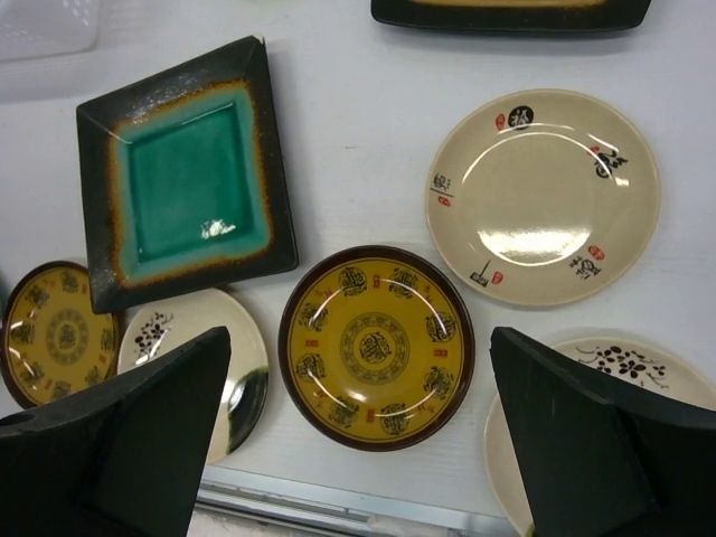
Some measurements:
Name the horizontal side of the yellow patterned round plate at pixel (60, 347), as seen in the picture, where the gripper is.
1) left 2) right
2
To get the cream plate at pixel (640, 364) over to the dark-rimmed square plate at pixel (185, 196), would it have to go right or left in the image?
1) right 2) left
2
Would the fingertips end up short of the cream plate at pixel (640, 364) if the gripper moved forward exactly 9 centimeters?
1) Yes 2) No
2
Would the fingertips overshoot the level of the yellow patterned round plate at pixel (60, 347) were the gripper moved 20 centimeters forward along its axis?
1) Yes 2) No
1
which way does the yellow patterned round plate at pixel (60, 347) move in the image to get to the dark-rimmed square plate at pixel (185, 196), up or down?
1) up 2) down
1
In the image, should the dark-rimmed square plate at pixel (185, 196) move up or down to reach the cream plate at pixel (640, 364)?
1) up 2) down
2
